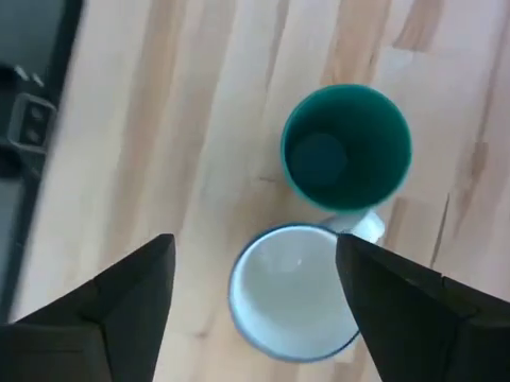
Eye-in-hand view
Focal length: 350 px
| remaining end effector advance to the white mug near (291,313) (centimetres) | 7.6 |
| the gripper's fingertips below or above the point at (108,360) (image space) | above |
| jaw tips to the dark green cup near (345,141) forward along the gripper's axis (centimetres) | 19.7 |
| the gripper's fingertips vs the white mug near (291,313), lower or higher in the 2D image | higher |
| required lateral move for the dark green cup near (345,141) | right |
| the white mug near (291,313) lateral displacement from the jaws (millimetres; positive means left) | -26 |
